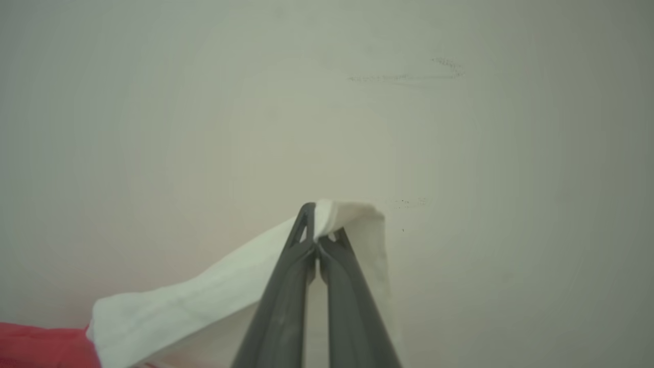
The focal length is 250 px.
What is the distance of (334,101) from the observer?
0.281m

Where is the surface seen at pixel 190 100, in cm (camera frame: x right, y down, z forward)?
(-16.3, -12.2, 29.0)

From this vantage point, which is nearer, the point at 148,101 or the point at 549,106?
the point at 549,106

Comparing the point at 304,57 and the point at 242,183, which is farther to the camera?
the point at 242,183

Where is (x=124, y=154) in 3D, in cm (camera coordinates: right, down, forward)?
(-25.8, -6.3, 30.7)

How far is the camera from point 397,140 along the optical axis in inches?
11.22

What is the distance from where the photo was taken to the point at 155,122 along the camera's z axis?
0.975 ft

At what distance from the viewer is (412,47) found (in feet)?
0.876

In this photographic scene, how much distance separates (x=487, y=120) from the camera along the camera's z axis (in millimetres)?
270

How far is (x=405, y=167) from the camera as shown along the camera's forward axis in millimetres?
290

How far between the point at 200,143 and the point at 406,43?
0.262 m

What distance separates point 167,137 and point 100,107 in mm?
97

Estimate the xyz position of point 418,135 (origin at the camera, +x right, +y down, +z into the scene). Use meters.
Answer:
(0.102, -0.079, 0.282)

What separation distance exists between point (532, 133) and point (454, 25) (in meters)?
0.144

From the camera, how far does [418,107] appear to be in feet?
0.906

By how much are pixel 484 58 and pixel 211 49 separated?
0.302 meters

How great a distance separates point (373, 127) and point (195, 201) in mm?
238

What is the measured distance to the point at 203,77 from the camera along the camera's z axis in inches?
11.17

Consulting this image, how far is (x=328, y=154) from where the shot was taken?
0.292 m

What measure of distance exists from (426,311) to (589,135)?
27.8 centimetres
